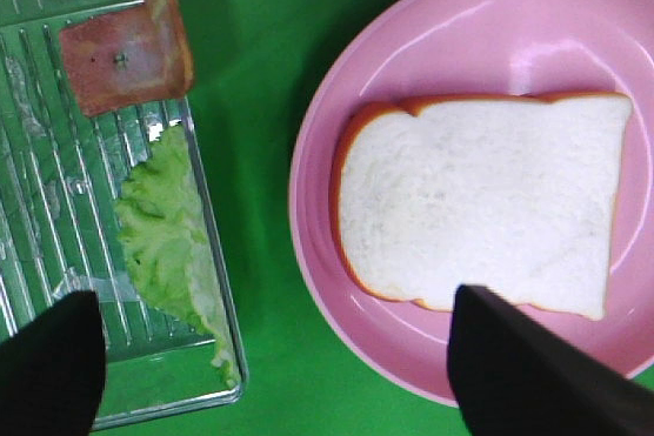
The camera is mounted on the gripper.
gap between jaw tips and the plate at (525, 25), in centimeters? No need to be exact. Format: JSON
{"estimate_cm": 21}

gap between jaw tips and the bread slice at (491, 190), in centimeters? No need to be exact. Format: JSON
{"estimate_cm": 17}

